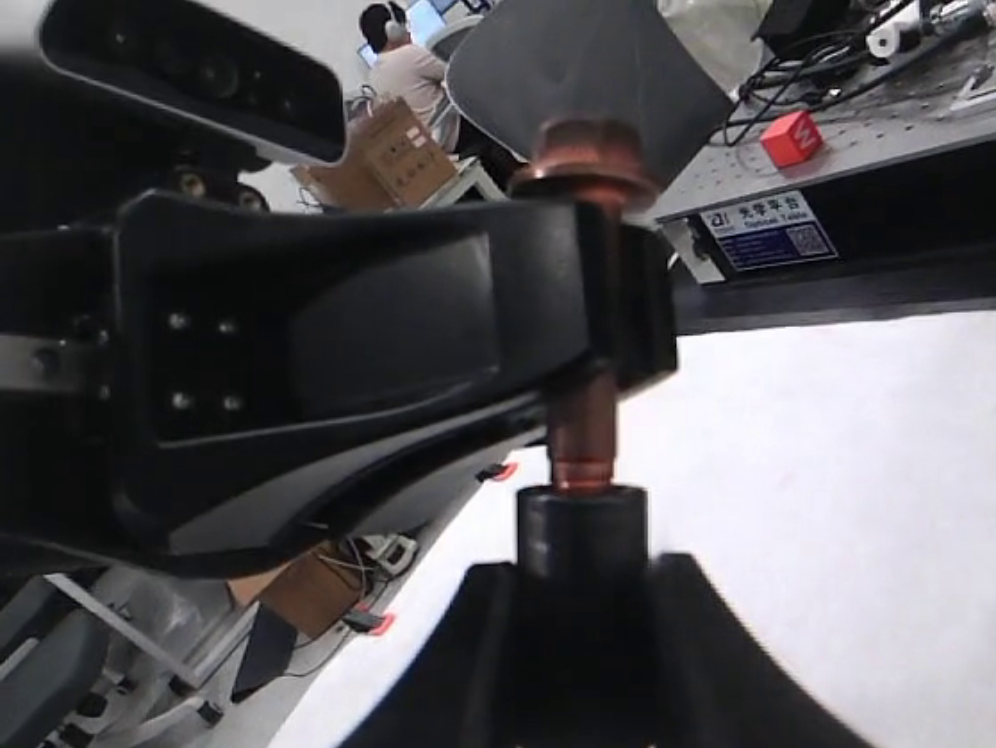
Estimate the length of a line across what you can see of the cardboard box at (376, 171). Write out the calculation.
True size ≈ 29.1 cm
Endpoints: (334, 206), (427, 130)
Apparent size = √((427 − 334)² + (206 − 130)²) = 120 px
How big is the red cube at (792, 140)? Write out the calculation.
True size ≈ 3.7 cm
Endpoints: (780, 117), (802, 160)
Apparent size = √((802 − 780)² + (160 − 117)²) = 48 px
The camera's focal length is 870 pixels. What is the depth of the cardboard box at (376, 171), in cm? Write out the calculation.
Depth = focal length × true size ÷ apparent size = 870 × 29.1 ÷ 120 = 211.0 cm
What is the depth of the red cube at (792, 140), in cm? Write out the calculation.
Depth = focal length × true size ÷ apparent size = 870 × 3.7 ÷ 48 = 67.1 cm
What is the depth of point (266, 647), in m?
2.77
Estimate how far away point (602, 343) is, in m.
0.11
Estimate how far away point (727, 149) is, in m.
0.79
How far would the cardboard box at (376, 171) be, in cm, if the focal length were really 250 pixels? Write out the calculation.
Depth = focal length × true size ÷ apparent size = 250 × 29.1 ÷ 120 = 60.6 cm
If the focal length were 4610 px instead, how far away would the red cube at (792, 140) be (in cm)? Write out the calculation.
Depth = focal length × true size ÷ apparent size = 4610 × 3.7 ÷ 48 = 355.4 cm
